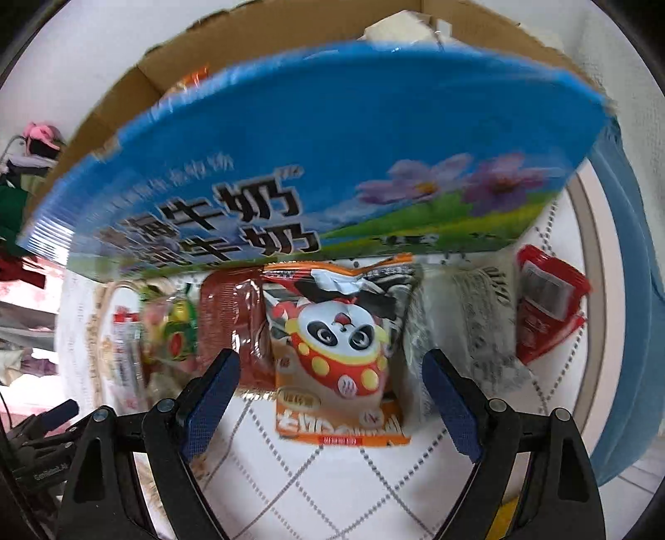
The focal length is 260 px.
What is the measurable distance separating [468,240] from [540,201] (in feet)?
0.153

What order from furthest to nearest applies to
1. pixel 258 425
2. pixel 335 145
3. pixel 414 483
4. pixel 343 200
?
pixel 258 425 → pixel 414 483 → pixel 343 200 → pixel 335 145

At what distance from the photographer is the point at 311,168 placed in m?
0.070

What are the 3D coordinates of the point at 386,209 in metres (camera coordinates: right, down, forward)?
(0.021, -0.027, 0.094)

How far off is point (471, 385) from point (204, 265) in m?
0.166

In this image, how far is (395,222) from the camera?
0.104 metres

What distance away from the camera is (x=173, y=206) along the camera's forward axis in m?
0.083

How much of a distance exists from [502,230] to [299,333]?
12.0 cm

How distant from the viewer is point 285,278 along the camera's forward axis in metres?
0.145

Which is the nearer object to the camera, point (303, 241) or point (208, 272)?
point (303, 241)

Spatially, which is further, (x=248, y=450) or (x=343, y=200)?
(x=248, y=450)

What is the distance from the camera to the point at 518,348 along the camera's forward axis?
0.116 metres

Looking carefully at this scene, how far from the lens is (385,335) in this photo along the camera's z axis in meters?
0.129

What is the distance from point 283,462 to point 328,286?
12.5 cm

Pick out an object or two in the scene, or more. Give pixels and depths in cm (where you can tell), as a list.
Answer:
- brown packet (237, 324): 15.3 cm
- orange panda packet (345, 353): 13.2 cm
- clear silvery packet (478, 324)
- green candy bag (175, 328): 16.6 cm
- red packet (549, 303)

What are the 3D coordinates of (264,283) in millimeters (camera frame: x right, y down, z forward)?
(-40, 1, 149)

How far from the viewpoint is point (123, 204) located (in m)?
0.075

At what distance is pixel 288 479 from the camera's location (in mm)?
139
